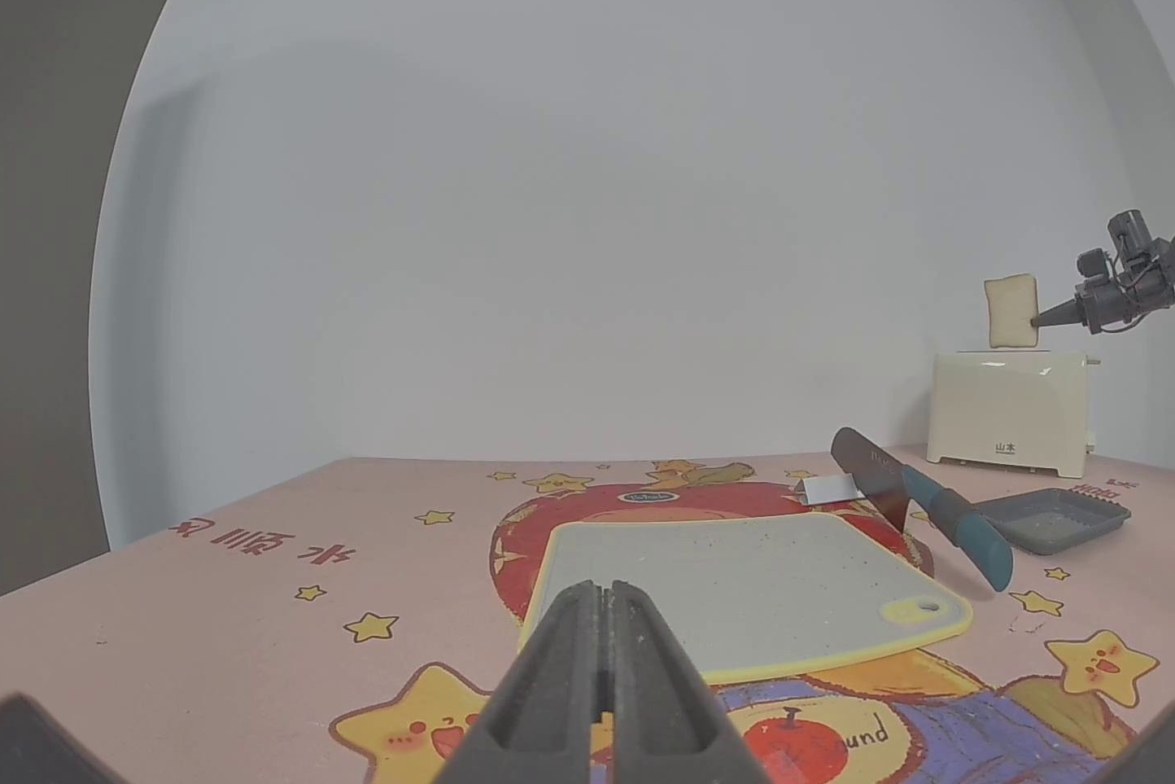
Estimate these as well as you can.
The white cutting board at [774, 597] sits 22.7 cm from the camera.
